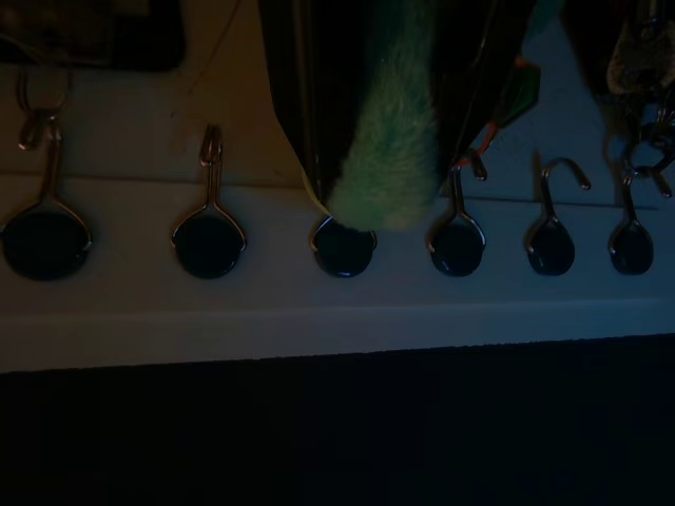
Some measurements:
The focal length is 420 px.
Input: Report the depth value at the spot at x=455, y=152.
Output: 7.5 centimeters
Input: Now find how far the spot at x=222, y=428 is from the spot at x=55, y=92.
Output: 11.3 centimeters
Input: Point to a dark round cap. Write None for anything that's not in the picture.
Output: x=342, y=248
